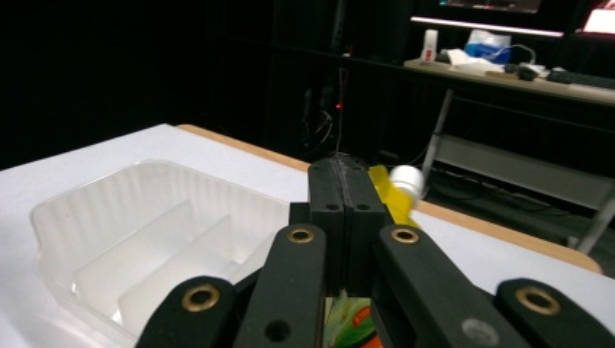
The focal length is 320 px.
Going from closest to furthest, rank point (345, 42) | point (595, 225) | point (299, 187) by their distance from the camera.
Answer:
point (299, 187) < point (595, 225) < point (345, 42)

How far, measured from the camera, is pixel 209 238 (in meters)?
0.293

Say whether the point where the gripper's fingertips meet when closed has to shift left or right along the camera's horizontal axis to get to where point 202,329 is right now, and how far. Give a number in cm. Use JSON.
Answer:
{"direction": "left", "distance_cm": 2.5}

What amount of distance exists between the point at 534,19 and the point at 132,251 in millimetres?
1601

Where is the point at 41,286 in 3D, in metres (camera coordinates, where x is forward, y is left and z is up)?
(0.298, 0.253, -0.107)

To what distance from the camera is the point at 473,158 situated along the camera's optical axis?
1.579m

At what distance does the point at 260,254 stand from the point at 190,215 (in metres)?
0.105

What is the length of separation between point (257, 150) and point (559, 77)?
1.134 meters

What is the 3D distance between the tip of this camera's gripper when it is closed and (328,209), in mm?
32

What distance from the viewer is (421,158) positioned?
1.927m

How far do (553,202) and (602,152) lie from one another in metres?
0.458

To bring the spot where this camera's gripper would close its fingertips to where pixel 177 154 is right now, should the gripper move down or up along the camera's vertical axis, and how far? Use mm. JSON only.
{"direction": "up", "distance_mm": 41}

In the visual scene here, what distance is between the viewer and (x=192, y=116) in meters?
1.582

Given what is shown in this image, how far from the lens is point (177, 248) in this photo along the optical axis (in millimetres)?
322

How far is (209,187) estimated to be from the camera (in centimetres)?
32.7

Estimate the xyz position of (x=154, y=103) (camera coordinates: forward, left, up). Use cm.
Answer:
(138.1, 67.0, 30.8)

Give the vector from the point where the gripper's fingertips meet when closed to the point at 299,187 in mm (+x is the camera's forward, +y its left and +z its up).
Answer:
(380, 20, -15)

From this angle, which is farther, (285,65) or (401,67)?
(285,65)

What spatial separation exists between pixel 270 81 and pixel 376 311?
5.082 ft

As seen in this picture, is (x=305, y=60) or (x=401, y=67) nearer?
(x=401, y=67)

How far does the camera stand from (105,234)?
306mm

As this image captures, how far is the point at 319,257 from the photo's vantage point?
0.064 meters

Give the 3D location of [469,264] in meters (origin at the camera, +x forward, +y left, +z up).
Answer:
(0.370, -0.192, -0.107)

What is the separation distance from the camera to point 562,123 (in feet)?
4.674

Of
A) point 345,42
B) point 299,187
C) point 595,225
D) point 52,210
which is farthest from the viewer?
point 345,42

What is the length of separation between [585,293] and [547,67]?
1.422m
